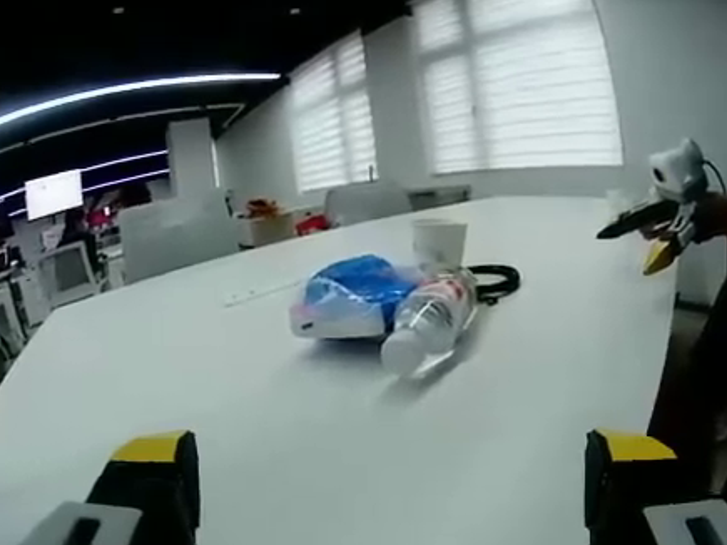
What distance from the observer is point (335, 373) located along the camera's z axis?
12.55 inches

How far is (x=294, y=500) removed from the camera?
0.574ft

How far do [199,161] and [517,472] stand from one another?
634.1 centimetres

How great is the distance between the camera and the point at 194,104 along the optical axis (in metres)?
4.73

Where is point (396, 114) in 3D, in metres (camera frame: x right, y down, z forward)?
(0.294, -1.525, 3.178)

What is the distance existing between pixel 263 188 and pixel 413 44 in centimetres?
362.3

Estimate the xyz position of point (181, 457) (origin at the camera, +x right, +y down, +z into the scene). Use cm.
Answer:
(-5.4, 5.2, 8.2)

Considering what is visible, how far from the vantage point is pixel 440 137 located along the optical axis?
2.90 m

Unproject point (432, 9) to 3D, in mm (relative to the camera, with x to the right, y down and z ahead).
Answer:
(544, -2382, 2512)

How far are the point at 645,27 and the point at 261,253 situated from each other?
102.57 inches

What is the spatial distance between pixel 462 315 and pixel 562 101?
2.47 metres

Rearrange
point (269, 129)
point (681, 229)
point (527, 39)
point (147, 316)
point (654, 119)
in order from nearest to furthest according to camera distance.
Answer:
point (681, 229)
point (147, 316)
point (654, 119)
point (527, 39)
point (269, 129)

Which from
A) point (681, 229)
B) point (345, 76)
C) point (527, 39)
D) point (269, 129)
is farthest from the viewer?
point (269, 129)

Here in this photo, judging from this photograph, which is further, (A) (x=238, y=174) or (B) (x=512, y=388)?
(A) (x=238, y=174)

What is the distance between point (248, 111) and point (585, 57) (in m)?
5.26

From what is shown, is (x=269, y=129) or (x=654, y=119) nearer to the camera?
(x=654, y=119)

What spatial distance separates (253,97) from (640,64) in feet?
17.16

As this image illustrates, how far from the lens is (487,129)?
2.55m

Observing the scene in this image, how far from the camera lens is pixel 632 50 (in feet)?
4.79

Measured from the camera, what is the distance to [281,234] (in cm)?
342.3

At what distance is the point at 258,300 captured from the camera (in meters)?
0.58

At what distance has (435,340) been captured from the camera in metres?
0.29

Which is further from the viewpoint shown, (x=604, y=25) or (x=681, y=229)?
(x=604, y=25)
